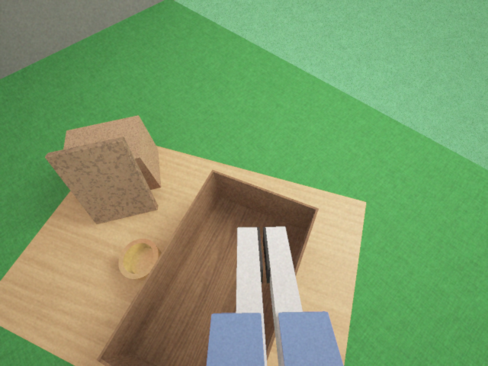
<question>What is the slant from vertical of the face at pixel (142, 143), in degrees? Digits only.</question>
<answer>1</answer>
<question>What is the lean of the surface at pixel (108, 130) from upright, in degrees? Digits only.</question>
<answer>90</answer>
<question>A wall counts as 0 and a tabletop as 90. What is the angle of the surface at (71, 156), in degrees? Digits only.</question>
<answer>21</answer>
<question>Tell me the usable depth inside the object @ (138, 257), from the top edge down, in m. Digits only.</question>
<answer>0.014</answer>
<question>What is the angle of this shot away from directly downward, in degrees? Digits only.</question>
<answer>30</answer>
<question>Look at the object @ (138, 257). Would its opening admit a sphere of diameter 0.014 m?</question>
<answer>yes</answer>
